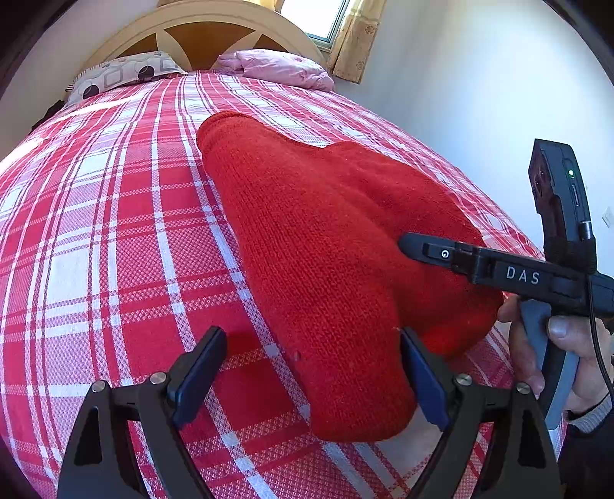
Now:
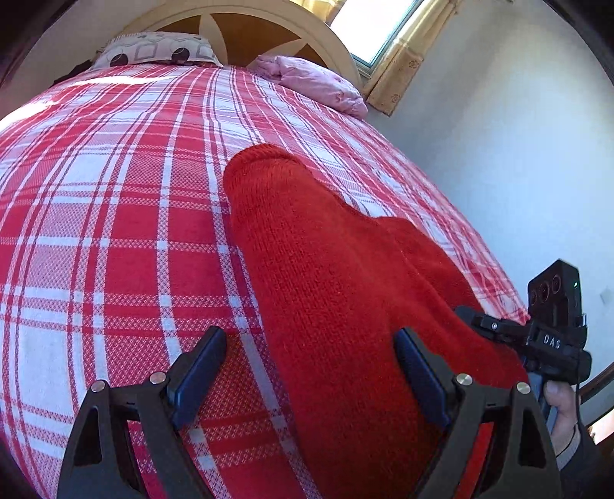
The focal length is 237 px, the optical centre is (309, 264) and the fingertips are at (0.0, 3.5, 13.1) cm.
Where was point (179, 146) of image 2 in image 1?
[161, 138]
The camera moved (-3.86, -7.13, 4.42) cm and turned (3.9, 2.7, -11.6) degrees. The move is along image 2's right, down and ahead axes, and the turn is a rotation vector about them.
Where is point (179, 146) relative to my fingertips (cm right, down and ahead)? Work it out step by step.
Same point in image 1: (161, 138)
Lens distortion: too large to triangulate
Depth: about 19.8 cm
Right of the camera: about -13.5 cm
Down from the camera: about -12.3 cm
From the fingertips = (right, down, depth) - fingertips = (-13.5, -12.3, 19.8) - (0.0, 3.5, 13.1) = (-13.5, -15.8, 6.7) cm
Between the fingers? no
